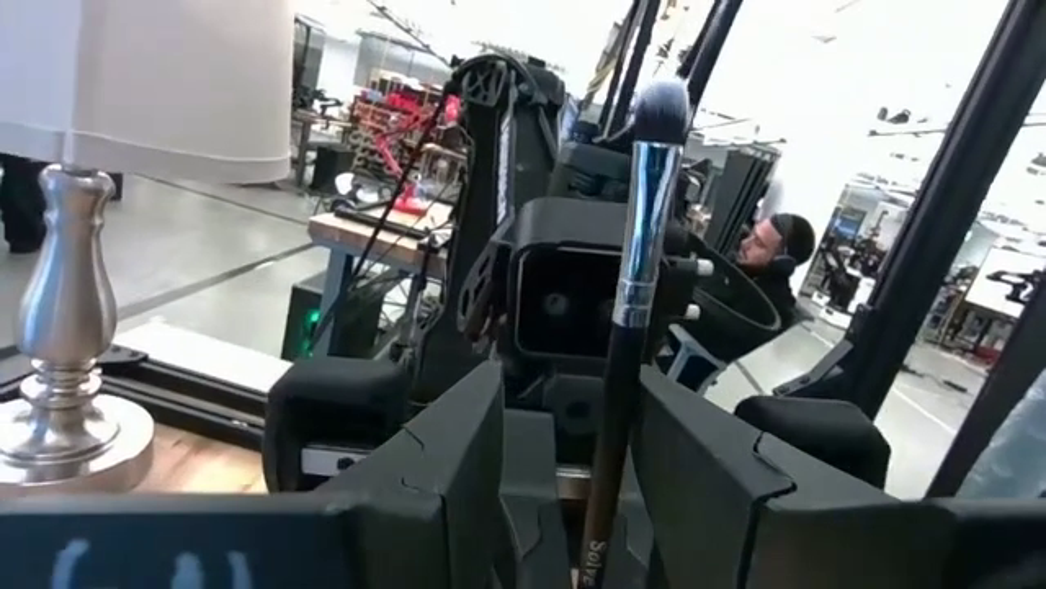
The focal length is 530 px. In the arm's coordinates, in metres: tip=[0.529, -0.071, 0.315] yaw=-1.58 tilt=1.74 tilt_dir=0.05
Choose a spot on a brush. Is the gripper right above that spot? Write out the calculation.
Brush: at (630, 295)
Going straight down, the gripper lands at: (514, 571)
Gap right in the picture ≈ 0.001 m
Gap up in the picture ≈ -0.014 m (as if seen from straight overhead; perspective puts the point's pixel above the landing spot)
Picture right, in the arm's axes = (cos(yaw), sin(yaw)) = (cos(-1.58), sin(-1.58)) = (-0.009, -1.000)
Picture up, in the arm's axes = (-sin(yaw), cos(yaw)) = (1.000, -0.009)
Move = gap right × picture right + gap up × picture up = 0.001 × (-0.009, -1.000) + (-0.014) × (1.000, -0.009) = (-0.014, -0.001) m
Target = tip + move = (0.529, -0.071) + (-0.014, -0.001) = (0.515, -0.072) m
Distance to move = √((-0.014)² + (-0.001)²) = 0.014 m
Lined up (within 0.02 m)? 0.014 < 0.02, so yes
